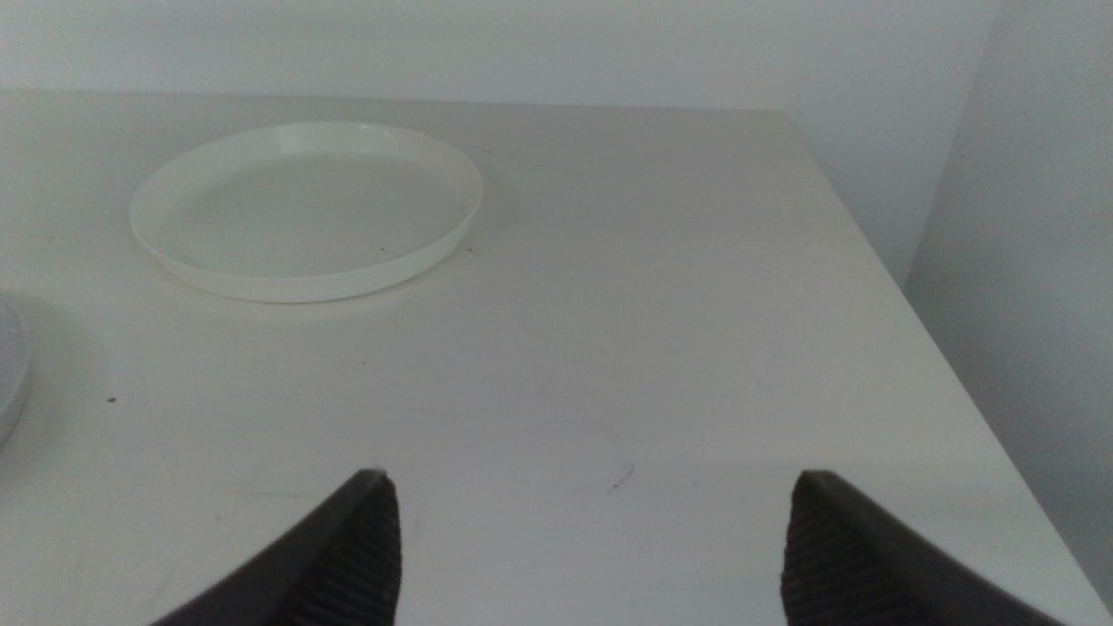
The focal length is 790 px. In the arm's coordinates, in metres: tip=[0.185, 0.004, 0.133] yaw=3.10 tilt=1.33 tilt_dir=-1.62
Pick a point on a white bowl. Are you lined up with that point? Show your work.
White bowl: pixel (303, 211)
Going straight down, the gripper lands: below the picture
Offset right in the picture ≈ -0.155 m
Offset up in the picture ≈ 0.337 m
Picture right, in the arm's axes = (cos(yaw), sin(yaw)) = (cos(3.10), sin(3.10)) = (-0.999, 0.042)
Picture up, in the arm's axes = (-sin(yaw), cos(yaw)) = (-0.042, -0.999)
Move = offset right * picture right + offset up * picture up = -0.155 * (-0.999, 0.042) + 0.337 * (-0.042, -0.999) = (0.141, -0.343) m
Target = tip + move = (0.185, 0.004) + (0.141, -0.343) = (0.326, -0.339) m
Distance to move = sqrt(0.141^2 + (-0.343)^2) = 0.371 m
Lined up (within 0.02 m)? 0.371 >= 0.02, so no
